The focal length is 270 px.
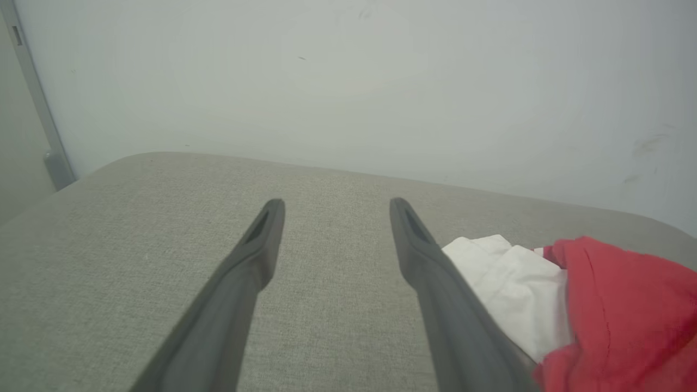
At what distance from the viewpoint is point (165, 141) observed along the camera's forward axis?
0.63m

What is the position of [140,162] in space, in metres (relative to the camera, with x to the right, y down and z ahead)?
(-0.330, -0.038, 0.422)

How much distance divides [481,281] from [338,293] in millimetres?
134

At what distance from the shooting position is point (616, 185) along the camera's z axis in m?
0.66

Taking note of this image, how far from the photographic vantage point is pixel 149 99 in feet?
1.91

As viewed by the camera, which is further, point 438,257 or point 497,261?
point 497,261

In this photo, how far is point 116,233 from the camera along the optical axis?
0.27m

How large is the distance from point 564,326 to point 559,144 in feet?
1.82

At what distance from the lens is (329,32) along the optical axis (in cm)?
51.2

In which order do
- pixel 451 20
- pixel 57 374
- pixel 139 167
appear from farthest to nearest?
pixel 451 20 → pixel 139 167 → pixel 57 374

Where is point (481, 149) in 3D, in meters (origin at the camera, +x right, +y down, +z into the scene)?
(0.318, -0.087, 0.619)

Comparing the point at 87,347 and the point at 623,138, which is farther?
the point at 623,138

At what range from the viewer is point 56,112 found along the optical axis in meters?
0.60

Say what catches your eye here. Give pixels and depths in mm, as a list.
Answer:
- garment [599, 304]: 182 mm

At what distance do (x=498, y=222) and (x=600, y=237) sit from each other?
168 mm

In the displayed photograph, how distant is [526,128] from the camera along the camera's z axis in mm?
592

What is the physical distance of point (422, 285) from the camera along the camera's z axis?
0.07 metres

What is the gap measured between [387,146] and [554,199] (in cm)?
46.8
